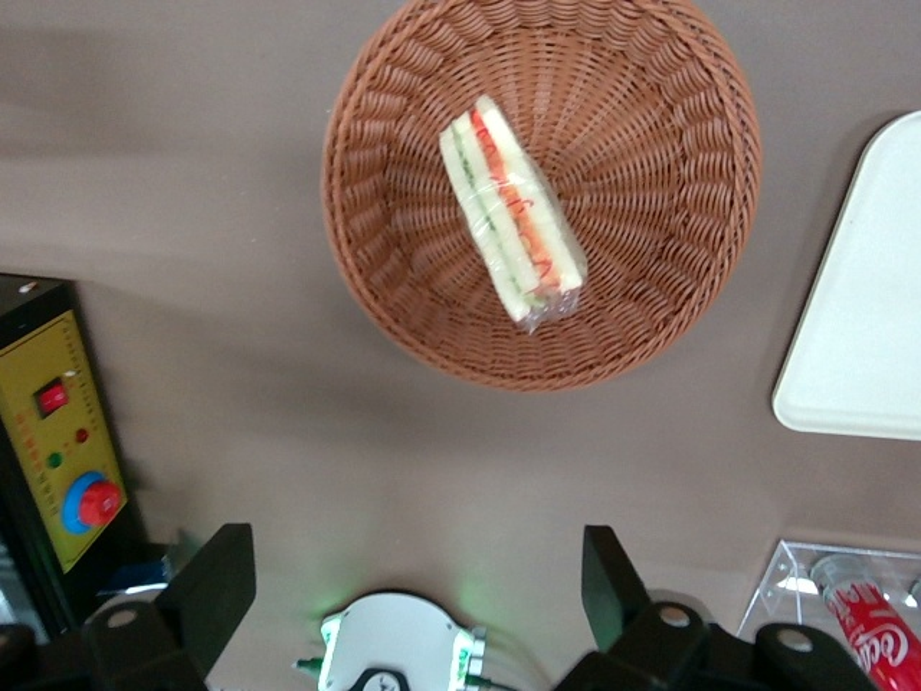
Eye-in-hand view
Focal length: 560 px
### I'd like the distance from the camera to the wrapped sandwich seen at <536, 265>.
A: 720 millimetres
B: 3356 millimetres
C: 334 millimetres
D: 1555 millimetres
C

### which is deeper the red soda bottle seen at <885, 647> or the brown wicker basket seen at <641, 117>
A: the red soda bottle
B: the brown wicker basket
A

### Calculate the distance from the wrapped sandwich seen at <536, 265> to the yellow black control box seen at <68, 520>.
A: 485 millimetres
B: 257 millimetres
A

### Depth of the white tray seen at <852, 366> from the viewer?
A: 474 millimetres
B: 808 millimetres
A

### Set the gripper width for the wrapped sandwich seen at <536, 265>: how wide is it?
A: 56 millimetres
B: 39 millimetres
A

